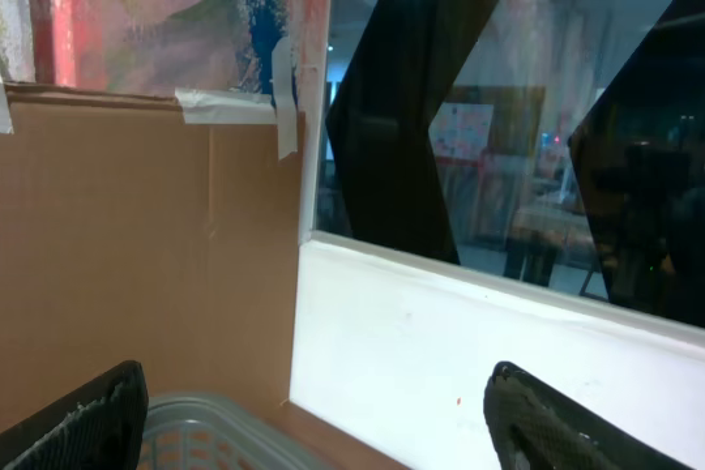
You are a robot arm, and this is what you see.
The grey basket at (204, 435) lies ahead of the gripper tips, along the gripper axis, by 256 millimeters.
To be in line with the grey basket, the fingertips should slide 123 millimeters to the left.
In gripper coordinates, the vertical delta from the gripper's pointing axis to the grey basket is 340 millimeters down.
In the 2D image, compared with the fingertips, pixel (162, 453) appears lower.
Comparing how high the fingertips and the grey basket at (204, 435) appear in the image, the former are higher.
